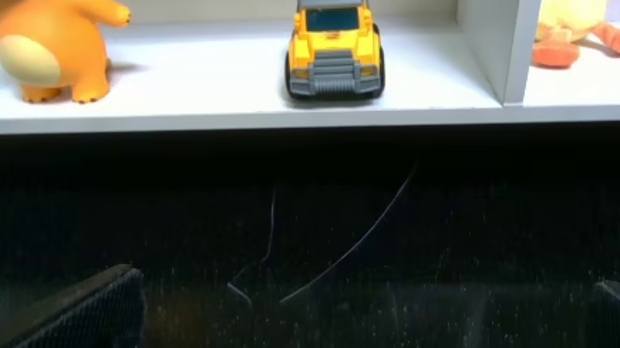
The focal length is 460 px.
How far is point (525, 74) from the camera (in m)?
0.282
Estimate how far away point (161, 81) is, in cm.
34.6
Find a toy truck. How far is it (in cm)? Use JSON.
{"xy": [336, 54], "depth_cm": 27.3}
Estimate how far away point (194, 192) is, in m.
0.385
